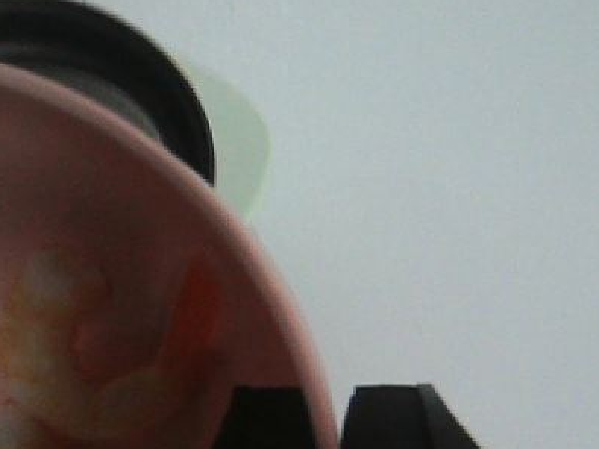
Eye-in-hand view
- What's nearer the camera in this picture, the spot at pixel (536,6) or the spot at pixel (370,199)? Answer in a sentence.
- The spot at pixel (370,199) is nearer the lens.
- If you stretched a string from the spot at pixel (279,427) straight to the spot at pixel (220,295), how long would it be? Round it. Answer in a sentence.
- That's roughly 4 cm.
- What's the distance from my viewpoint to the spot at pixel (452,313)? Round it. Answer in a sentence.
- Its depth is about 42 cm.
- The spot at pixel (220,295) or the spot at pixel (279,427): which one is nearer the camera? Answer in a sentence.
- The spot at pixel (279,427) is closer.
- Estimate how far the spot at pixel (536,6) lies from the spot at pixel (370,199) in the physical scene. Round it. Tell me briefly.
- Just about 21 cm.
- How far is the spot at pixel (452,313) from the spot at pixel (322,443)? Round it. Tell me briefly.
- Estimated: 33 cm.
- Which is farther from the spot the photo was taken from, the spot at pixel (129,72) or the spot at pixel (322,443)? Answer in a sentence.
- I think the spot at pixel (129,72).
